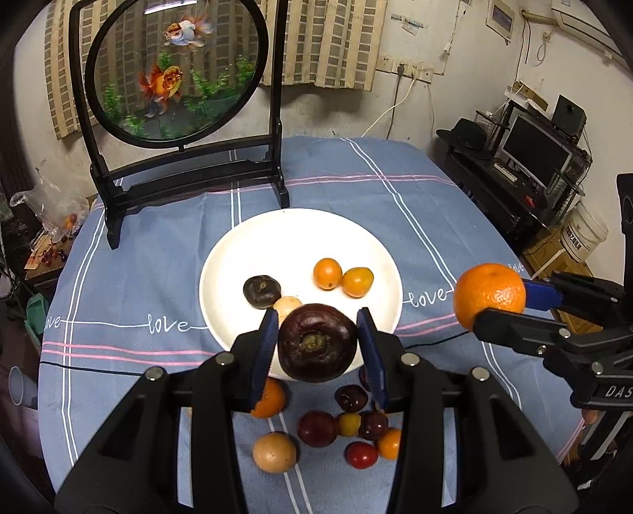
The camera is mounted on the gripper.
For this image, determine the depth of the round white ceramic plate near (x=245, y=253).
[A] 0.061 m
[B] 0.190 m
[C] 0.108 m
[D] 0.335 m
D
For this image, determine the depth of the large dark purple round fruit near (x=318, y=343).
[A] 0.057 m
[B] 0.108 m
B
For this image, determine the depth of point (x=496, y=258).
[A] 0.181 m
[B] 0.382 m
B
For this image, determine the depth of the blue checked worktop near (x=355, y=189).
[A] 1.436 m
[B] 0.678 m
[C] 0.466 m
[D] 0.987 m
C
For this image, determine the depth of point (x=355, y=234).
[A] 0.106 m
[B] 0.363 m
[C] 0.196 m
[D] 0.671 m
B
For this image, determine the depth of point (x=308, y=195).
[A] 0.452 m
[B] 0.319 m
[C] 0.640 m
A
